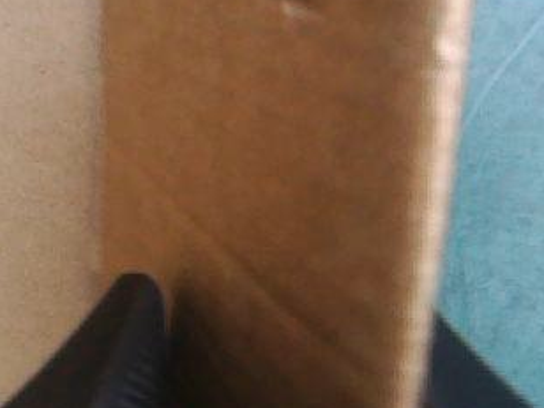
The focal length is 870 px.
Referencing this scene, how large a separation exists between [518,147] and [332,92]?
0.322 feet

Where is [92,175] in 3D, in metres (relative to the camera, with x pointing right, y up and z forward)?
(-0.036, 0.006, 0.175)

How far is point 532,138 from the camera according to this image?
6.91 inches

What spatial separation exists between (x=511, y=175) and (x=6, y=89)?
10.2 centimetres

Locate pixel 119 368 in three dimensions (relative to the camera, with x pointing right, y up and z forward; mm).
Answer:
(-16, -17, 94)

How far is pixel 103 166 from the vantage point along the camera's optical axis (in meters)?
0.172

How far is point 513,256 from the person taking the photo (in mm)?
181

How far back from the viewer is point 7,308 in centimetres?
18.2

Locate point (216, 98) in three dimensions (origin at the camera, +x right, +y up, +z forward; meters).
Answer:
(-0.007, 0.014, 0.115)

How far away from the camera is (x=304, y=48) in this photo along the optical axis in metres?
0.092

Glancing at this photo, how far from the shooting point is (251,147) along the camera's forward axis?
105 millimetres

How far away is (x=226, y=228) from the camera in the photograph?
4.48 inches

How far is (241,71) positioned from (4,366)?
10.6 centimetres

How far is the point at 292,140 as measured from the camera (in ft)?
0.314

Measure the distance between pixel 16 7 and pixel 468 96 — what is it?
0.091 metres

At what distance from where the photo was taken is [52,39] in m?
0.168

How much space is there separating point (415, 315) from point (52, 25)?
0.112 meters

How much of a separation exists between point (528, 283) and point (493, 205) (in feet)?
0.059
